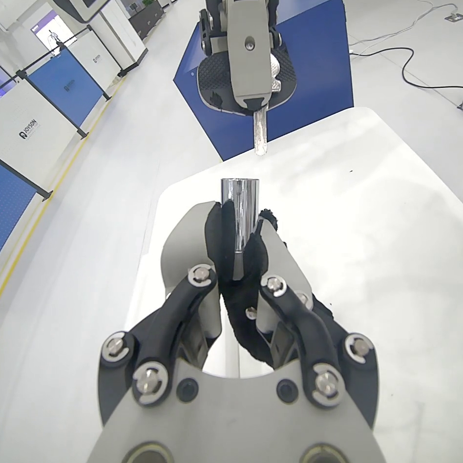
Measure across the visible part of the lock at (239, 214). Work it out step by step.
Actual size: about 3.7 cm
Opposite edges: (238, 254), (240, 178)
Apparent size = sqrt((240 - 238)^2 + (254 - 178)^2) = 76 px
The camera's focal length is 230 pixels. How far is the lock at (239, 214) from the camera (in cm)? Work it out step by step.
Depth = focal length * actual size / apparent size = 230 * 3.7 / 76 = 11.2 cm
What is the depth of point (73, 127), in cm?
369.3
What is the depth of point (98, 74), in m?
4.593
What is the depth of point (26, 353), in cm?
146.6
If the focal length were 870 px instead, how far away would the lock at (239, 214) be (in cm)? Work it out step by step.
Depth = focal length * actual size / apparent size = 870 * 3.7 / 76 = 42.4 cm
